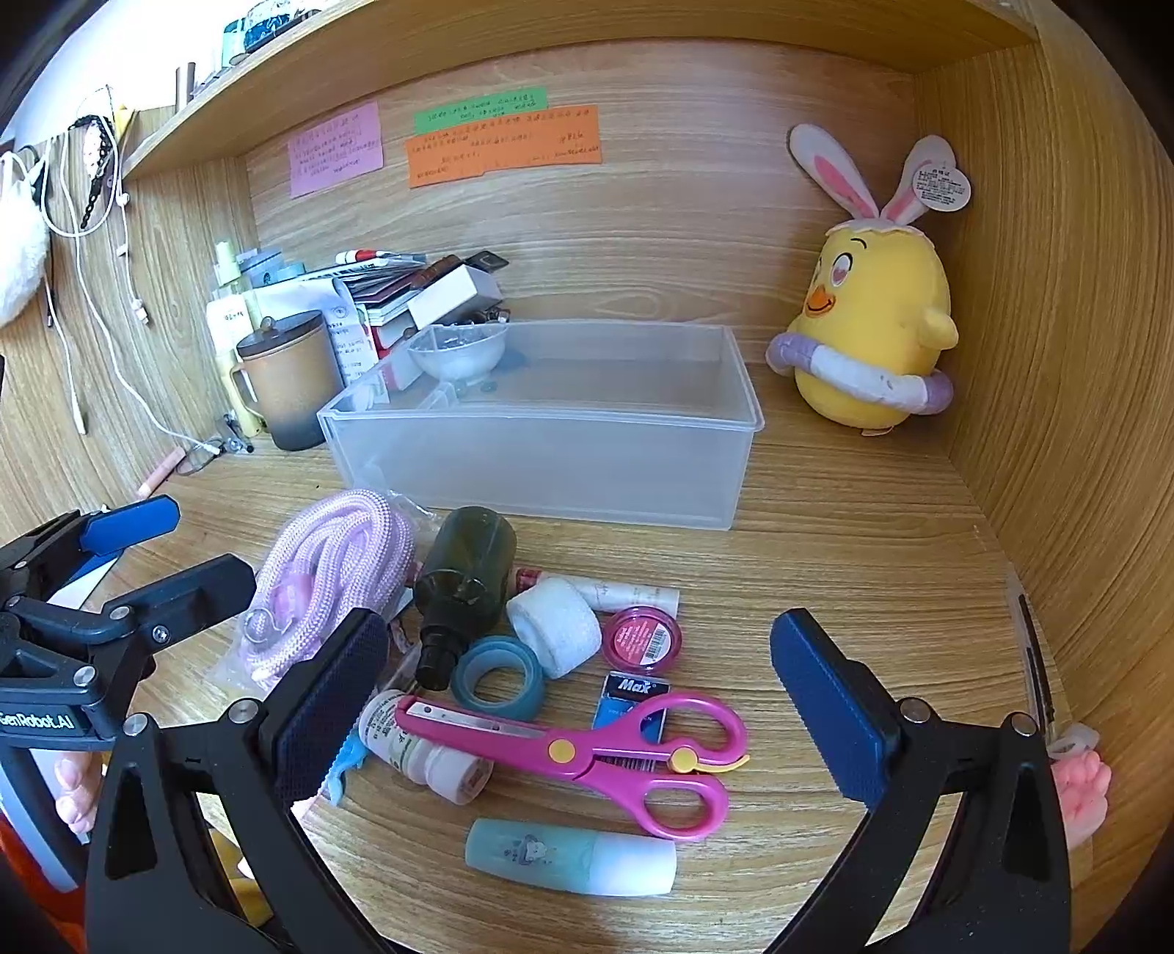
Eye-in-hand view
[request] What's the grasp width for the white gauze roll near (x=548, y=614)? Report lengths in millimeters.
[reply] 30 millimeters
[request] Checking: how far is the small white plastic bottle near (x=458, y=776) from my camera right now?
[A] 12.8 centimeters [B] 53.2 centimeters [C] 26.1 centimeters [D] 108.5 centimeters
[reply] A
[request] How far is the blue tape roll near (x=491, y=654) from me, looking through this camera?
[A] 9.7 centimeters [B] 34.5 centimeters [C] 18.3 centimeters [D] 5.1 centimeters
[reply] C
